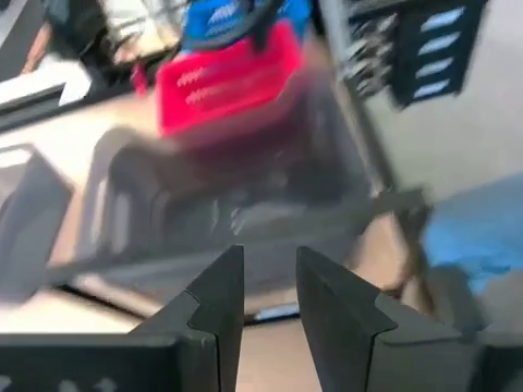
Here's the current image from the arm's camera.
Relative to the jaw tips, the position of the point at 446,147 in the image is higher.
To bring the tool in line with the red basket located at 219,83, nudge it left.
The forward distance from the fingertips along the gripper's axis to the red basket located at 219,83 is 0.307 metres.
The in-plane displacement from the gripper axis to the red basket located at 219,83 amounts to 0.032 metres left and 0.044 metres up.
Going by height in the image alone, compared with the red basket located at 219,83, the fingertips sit lower.
